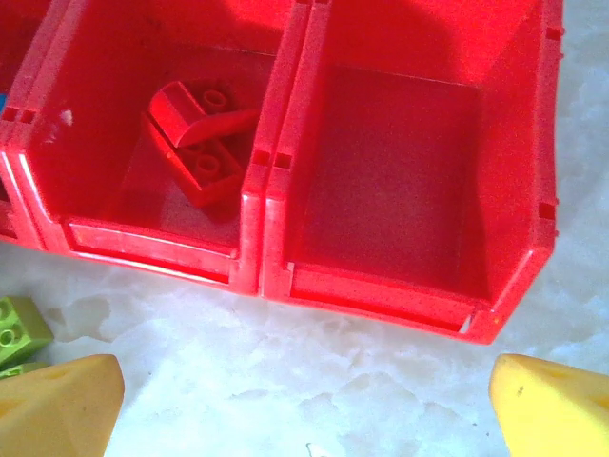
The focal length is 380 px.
camera-to-point (556, 260) distance - 22.7 cm.
point (449, 293) depth from viewpoint - 18.0 cm.
point (278, 347)/point (70, 408) farther from lens - Point (278, 347).
point (516, 319) → the green brick near (19, 328) length - 28.5 cm.
the green brick near (19, 328) z distance from camera - 20.7 cm.
depth at point (383, 119) - 24.9 cm.
camera depth of point (502, 406) - 8.9 cm.
point (516, 319) depth - 21.9 cm.
